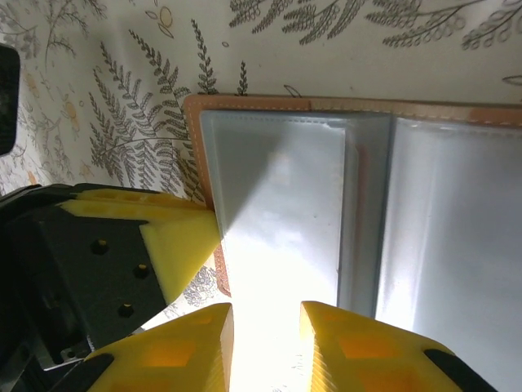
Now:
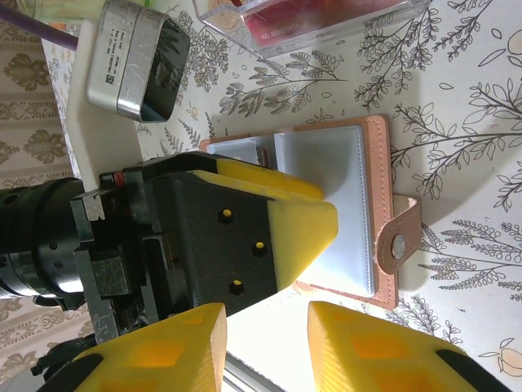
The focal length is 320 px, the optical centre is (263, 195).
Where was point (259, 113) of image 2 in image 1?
[347, 38]
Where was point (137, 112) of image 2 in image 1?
out of view
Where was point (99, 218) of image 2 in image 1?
moved
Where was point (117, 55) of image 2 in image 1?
out of view
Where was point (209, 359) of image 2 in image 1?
on the gripper
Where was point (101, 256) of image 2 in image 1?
moved
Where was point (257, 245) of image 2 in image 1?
moved
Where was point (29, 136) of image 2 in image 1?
out of view
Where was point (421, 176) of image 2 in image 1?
out of view
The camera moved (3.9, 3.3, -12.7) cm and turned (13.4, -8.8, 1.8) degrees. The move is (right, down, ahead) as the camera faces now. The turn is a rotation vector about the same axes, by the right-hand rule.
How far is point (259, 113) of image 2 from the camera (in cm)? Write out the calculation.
In image 1: (347, 38)
Lens distortion: small
Corrected for the turn = (347, 38) rotated by (-13.4, 8.8, -1.8) degrees = (389, 114)
Parallax in x = 389 − 259 = 130 px
Pixels from centre = 389 − 263 = 126 px
Depth = (focal length × move right − pixels from centre × move ahead) / parallax = (320 × 3.9 − 126 × (-12.7)) / 130 = (1248 − (-1600.2)) / 130 = 2848.2 / 130 = 21.9 cm
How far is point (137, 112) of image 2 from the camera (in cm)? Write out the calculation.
In image 1: out of view, so can't triangulate
Estimated depth ≈ 12.4 cm
